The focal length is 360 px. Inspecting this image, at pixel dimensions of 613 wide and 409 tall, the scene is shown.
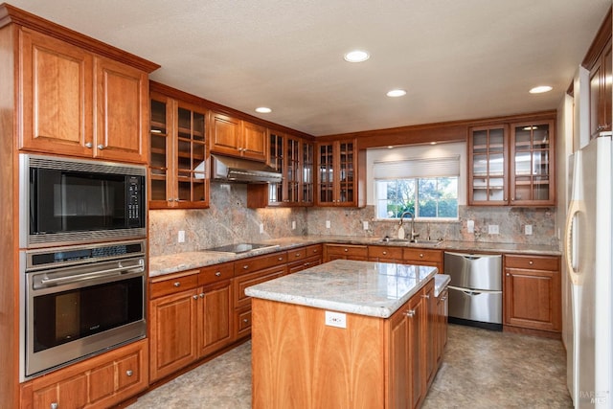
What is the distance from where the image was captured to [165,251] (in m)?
3.55

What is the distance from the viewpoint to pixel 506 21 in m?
2.04

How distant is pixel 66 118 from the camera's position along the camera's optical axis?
2137 millimetres

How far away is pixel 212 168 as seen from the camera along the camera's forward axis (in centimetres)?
356

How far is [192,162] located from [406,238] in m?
3.08

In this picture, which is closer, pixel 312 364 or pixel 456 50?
pixel 312 364

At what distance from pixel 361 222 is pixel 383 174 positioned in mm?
798

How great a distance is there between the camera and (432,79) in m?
2.99

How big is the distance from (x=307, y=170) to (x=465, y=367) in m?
3.29

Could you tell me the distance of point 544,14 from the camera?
197 centimetres

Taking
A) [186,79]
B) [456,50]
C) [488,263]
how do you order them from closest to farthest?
1. [456,50]
2. [186,79]
3. [488,263]

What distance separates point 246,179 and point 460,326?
2952 millimetres

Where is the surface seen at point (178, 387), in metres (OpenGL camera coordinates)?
(-0.99, -1.42, -2.83)

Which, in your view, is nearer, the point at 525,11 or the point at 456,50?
the point at 525,11

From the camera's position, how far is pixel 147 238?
104 inches

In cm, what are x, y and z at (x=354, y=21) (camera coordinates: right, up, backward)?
(27, 102, -203)

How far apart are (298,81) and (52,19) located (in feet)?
5.55

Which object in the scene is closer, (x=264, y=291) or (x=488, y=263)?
(x=264, y=291)

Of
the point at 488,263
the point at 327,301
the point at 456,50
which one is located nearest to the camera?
the point at 327,301

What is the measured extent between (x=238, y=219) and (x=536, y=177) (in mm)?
3533

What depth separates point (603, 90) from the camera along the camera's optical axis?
2.15 meters

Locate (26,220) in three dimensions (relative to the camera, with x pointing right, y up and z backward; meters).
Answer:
(-1.51, -0.09, -1.96)

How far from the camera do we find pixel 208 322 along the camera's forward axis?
127 inches
